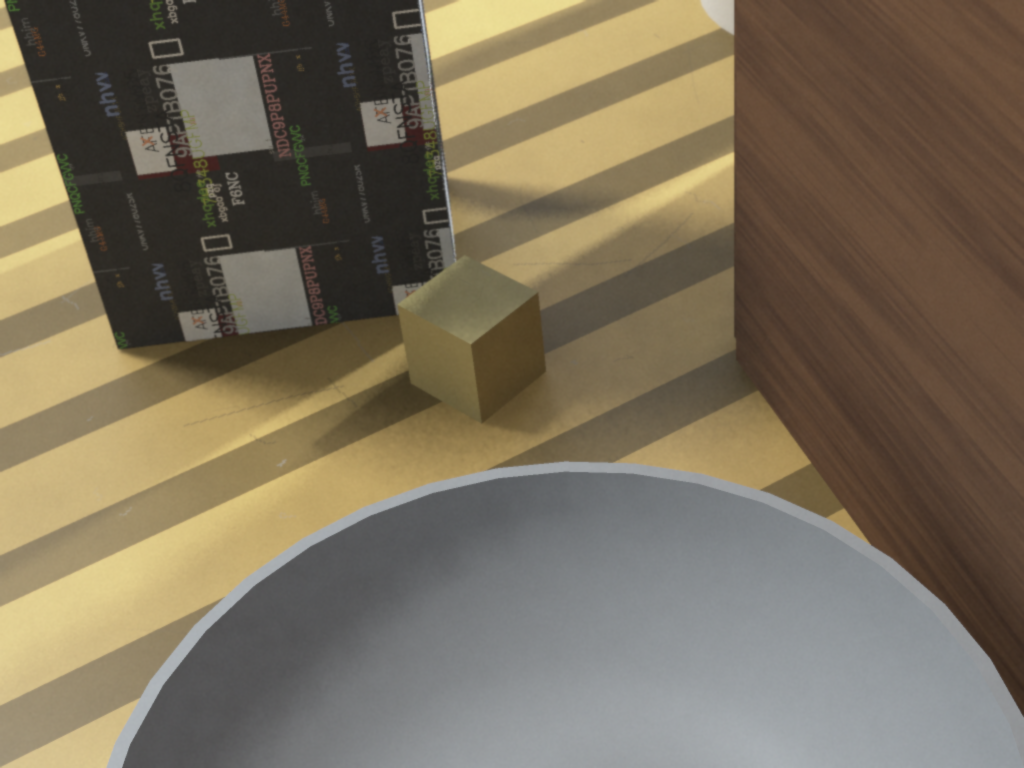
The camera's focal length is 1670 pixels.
Does the camera see the spot at 263,685 from a shorter distance than the block seen at 473,338? Return a boolean.
true

How far away does the spot at 364,38 sit from the point where this was shot? Use centimetres. Roughly is fine. Just the number.
40

Tell me how far into the scene the spot at 378,599 sits, measured from the camera. Use centimetres. Roughly is fine. Just the number.
35

